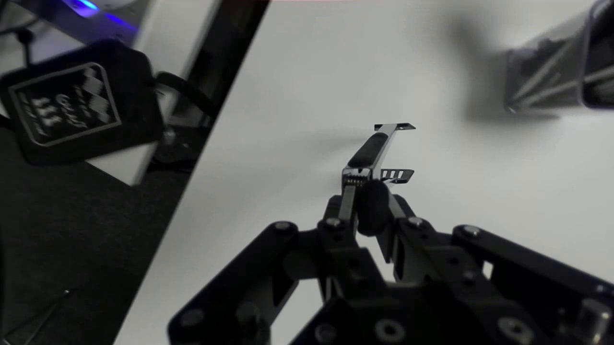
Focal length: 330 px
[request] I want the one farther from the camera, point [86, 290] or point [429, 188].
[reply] Point [86, 290]
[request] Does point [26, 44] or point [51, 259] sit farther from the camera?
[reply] Point [51, 259]
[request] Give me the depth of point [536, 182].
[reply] 49cm
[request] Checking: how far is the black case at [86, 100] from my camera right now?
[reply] 49cm
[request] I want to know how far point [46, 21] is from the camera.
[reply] 52cm
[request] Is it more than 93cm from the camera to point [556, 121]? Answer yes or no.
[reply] No
